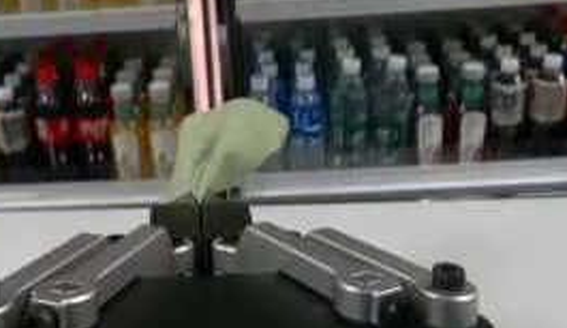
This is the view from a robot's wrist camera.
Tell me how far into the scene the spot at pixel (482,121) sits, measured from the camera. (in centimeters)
123.2 centimeters
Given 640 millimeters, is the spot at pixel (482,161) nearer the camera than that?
nope
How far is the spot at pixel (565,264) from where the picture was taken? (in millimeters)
386 millimeters
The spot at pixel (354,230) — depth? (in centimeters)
41.3 centimeters
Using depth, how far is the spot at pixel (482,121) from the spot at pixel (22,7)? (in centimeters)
81.9 centimeters
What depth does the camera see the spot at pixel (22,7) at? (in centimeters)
116.7 centimeters
